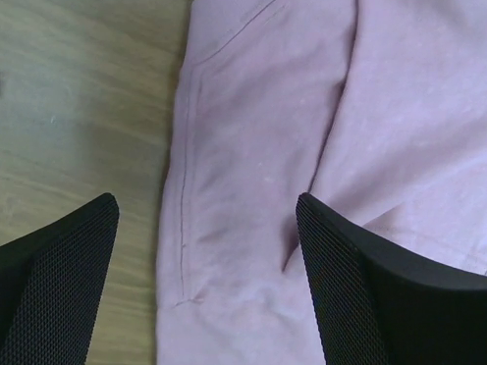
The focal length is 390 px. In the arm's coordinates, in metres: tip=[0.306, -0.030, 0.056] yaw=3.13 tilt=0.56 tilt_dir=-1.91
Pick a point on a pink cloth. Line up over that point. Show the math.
Pink cloth: pixel (356, 74)
Spot straight below the gripper: (191, 156)
Gap right in the image: about 0.083 m
Gap up in the image: about 0.039 m
Image right, in the arm's axes = (cos(yaw), sin(yaw)) = (cos(3.13), sin(3.13)) = (-1.000, 0.012)
Image up, in the arm's axes = (-sin(yaw), cos(yaw)) = (-0.012, -1.000)
Move = gap right * image right + gap up * image up = 0.083 * (-1.000, 0.012) + 0.039 * (-0.012, -1.000) = (-0.083, -0.038) m
Goal = tip + move = (0.306, -0.030) + (-0.083, -0.038) = (0.223, -0.068) m
Length of the move = sqrt((-0.083)^2 + (-0.038)^2) = 0.091 m
Lined up to begin with (within 0.02 m)? 0.091 >= 0.02, so no
